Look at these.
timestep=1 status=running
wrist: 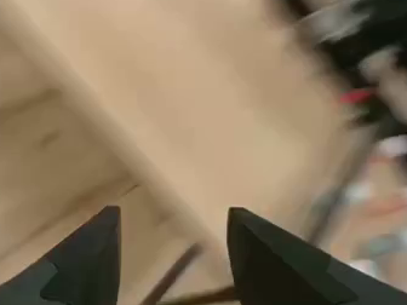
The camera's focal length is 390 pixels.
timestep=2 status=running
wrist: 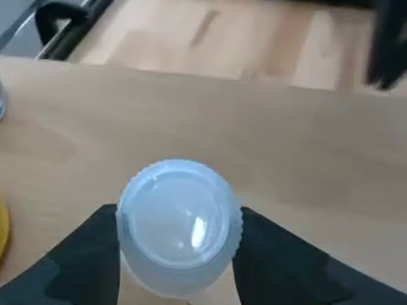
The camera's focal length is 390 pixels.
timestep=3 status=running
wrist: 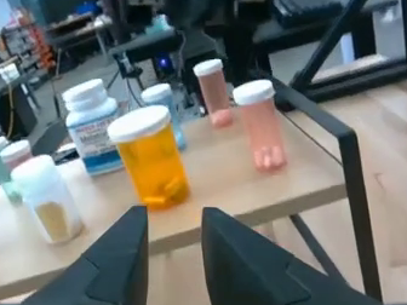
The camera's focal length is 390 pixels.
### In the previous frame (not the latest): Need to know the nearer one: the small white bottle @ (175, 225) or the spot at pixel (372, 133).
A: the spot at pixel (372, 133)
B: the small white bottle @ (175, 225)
B

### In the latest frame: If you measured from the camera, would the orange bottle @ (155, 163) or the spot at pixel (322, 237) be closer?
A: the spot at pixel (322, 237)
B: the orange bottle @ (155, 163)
B

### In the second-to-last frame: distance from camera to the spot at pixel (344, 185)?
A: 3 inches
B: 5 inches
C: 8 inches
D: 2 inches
C

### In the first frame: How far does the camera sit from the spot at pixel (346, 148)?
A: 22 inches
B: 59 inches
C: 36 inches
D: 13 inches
D

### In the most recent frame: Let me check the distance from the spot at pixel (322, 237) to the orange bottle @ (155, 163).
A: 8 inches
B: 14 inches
A

